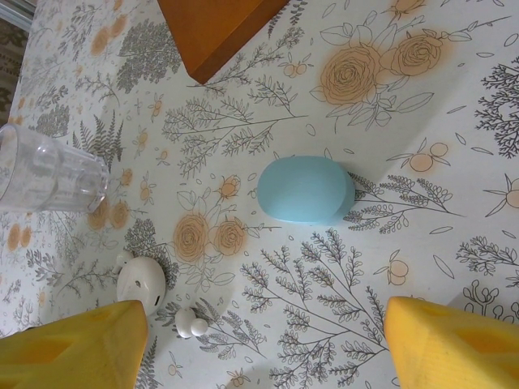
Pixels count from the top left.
<question>In this photo, is the gripper on the left or the right side of the blue case @ (306, 190)?</question>
<answer>left</answer>
<question>In the frame, is the smaller white earbud right or left of the jaws?</question>
<answer>left</answer>
<question>Is 5 cm forward too short, in the sense that the gripper's fingertips would stop short of the blue case @ (306, 190)?</question>
<answer>Yes.</answer>
<question>Which vertical direction in the frame moves the gripper toward the smaller white earbud?</question>
<answer>down</answer>
